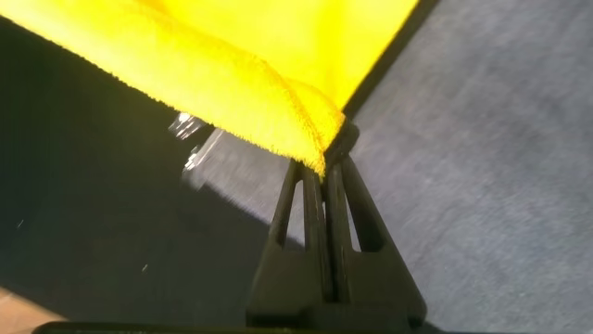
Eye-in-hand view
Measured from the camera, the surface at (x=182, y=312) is 251 mm away.
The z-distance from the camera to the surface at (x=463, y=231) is 221 mm.
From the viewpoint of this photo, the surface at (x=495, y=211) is 217 mm away.
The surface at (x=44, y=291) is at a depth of 253 mm.
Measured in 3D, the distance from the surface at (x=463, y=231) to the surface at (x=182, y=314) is 234 mm.
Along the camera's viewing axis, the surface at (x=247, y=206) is 226 mm out.
